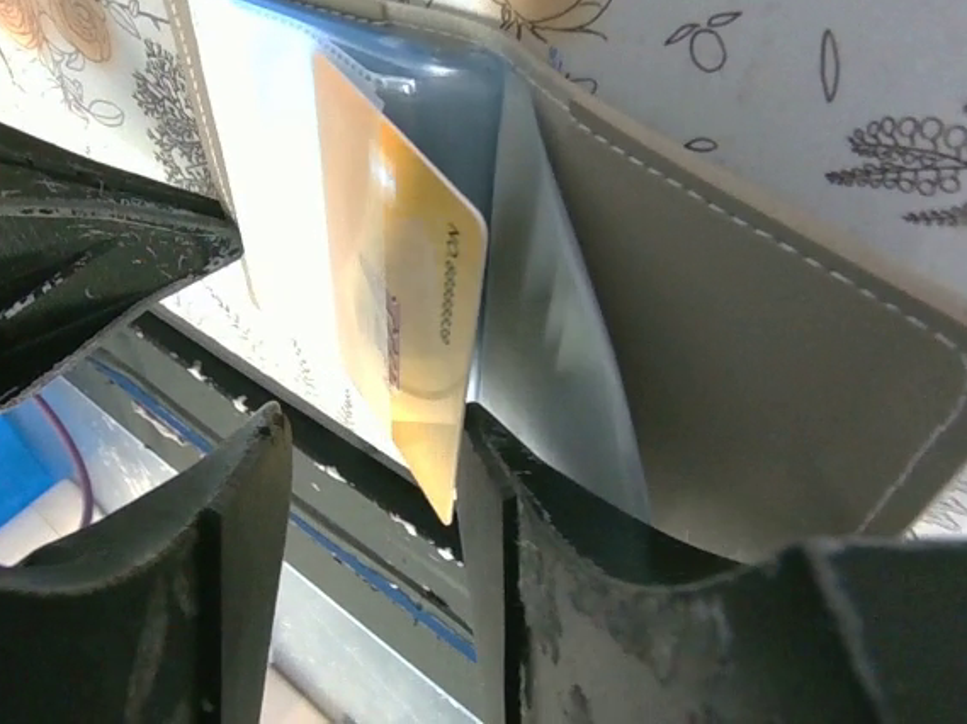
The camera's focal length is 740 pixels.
<question>Ignoring the half of the frame that the part of the card holder at (826, 379) is in, which half remains to look at, right or left?</question>
<answer>left</answer>
<question>Suppose the card holder at (826, 379) gets nudged to the right in the picture; would it end up more centred?</question>
<answer>no</answer>
